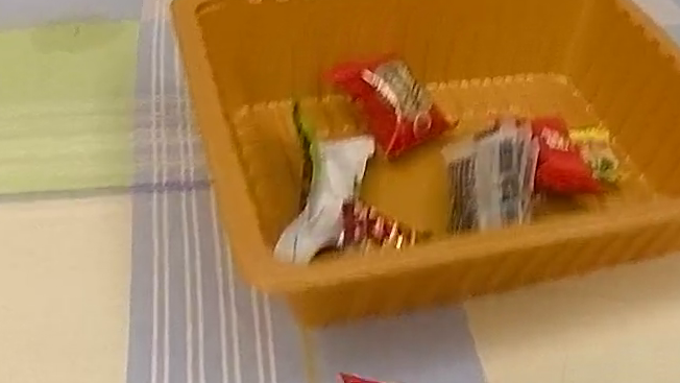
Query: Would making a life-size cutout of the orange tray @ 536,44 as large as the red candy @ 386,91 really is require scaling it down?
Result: Yes.
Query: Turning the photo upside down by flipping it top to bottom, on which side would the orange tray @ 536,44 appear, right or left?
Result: Right.
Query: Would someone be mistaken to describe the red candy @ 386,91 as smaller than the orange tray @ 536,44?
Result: No.
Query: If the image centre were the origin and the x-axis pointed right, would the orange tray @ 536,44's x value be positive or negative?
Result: Positive.
